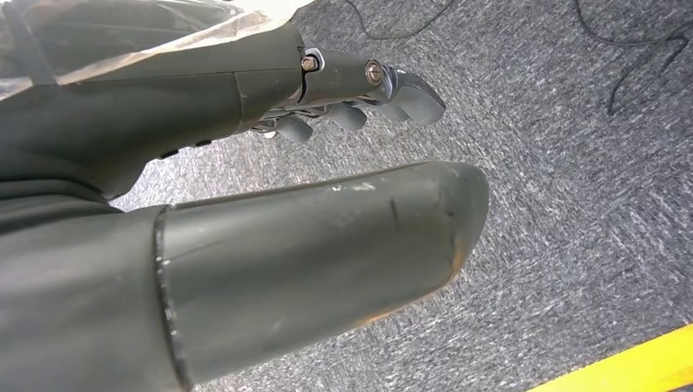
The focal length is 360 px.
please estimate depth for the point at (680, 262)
20.3 in
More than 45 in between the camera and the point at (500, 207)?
No
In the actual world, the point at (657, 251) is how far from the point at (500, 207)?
9.2 in
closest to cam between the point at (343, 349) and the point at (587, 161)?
The point at (587, 161)
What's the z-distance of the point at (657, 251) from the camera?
20.9 in
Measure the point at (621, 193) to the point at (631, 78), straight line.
7.6 in
